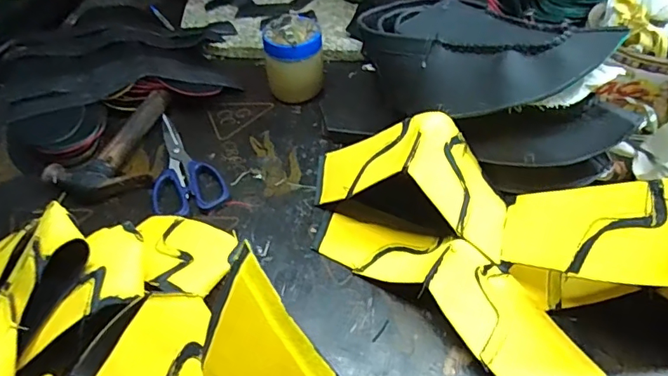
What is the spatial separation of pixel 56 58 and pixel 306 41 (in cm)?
36.8

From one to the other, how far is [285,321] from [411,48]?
1.128ft

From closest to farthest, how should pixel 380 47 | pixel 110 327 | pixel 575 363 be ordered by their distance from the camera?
pixel 110 327, pixel 575 363, pixel 380 47

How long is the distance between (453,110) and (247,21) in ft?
1.424

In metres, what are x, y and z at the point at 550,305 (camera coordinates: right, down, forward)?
(0.191, 0.104, 0.434)

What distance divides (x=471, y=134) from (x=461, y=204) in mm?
72

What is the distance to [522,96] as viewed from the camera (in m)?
0.432

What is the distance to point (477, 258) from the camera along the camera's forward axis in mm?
441

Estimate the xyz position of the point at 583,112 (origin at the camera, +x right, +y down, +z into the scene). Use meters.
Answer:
(0.220, -0.067, 0.433)

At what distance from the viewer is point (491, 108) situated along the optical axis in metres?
0.446

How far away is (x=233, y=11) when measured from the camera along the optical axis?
79.6 centimetres

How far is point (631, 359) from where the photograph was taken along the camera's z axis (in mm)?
407

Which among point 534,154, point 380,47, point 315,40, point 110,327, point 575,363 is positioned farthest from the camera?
point 315,40

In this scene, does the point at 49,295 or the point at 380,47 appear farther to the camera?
the point at 380,47

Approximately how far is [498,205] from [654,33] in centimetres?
25.4

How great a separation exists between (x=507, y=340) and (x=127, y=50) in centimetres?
59.6

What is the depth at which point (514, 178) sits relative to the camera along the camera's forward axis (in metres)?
0.474

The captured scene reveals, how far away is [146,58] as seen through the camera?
65.0 cm

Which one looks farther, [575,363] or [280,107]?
[280,107]

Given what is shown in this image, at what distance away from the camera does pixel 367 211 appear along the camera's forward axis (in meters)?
0.524

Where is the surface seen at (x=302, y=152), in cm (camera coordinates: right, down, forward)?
(-3.8, -4.4, 59.8)

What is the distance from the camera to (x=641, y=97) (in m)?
0.536

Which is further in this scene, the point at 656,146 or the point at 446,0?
the point at 446,0
